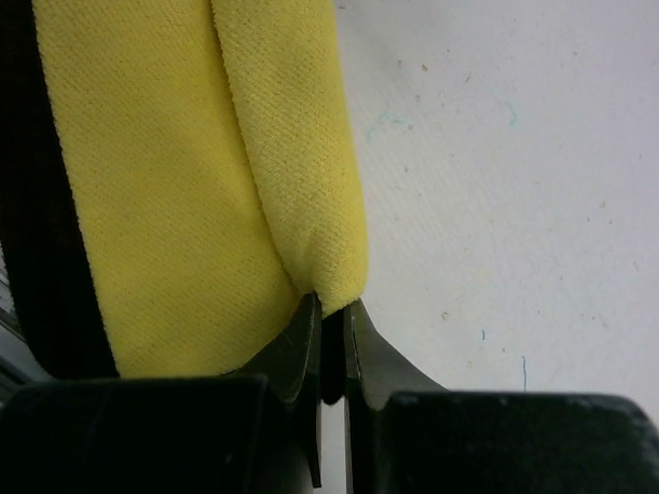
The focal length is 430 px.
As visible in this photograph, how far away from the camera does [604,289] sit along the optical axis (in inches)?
11.22

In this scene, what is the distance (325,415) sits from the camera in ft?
0.584

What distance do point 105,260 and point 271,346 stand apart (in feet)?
0.214

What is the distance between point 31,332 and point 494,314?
0.208 m

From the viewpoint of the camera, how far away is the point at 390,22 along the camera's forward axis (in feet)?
0.649

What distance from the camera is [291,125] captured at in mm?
135

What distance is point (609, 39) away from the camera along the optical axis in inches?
11.47

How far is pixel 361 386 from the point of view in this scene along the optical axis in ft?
0.238

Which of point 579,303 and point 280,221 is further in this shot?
point 579,303

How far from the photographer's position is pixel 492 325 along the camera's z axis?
0.752 feet

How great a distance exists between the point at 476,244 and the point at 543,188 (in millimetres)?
67

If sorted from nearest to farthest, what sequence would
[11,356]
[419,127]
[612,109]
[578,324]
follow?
[11,356] < [419,127] < [578,324] < [612,109]

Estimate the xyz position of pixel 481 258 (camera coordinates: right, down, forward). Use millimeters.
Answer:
(81, 6, 225)

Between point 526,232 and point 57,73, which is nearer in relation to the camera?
point 57,73

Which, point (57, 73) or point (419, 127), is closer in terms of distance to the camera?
point (57, 73)

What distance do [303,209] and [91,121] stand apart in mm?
69

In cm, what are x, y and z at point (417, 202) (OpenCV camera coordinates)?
(4.3, -2.1, 20.4)

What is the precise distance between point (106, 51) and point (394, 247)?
0.133m

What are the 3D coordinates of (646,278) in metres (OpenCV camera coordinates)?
(0.241, 0.024, 0.314)

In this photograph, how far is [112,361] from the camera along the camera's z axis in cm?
13.2

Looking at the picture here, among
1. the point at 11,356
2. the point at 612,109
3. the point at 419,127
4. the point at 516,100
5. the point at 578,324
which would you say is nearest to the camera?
the point at 11,356

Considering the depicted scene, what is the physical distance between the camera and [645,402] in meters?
0.312

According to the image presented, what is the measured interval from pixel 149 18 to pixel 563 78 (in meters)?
0.244
